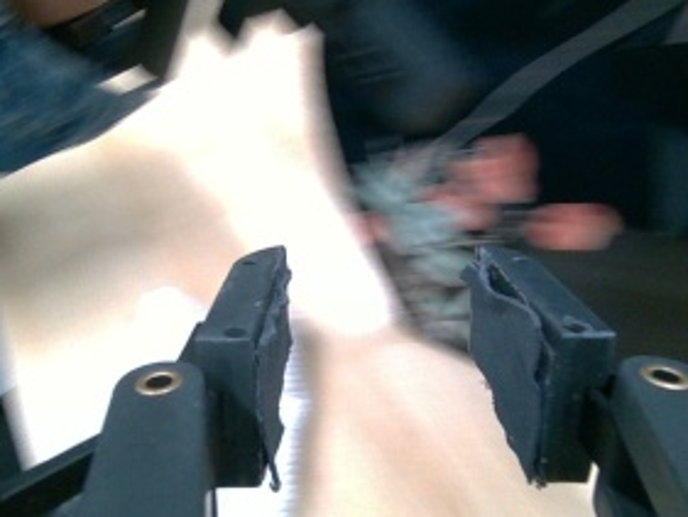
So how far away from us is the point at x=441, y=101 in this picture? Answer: It's roughly 14.3cm from the lens.
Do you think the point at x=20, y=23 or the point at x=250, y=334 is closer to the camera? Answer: The point at x=250, y=334 is closer.
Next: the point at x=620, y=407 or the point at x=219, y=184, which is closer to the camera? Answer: the point at x=620, y=407
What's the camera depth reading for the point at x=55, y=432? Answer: Depth: 21.3cm.
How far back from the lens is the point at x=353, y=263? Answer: I'd estimate 25.7cm.
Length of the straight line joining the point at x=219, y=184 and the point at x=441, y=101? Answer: 18.4cm
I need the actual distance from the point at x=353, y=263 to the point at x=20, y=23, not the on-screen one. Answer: Close to 16.4cm.
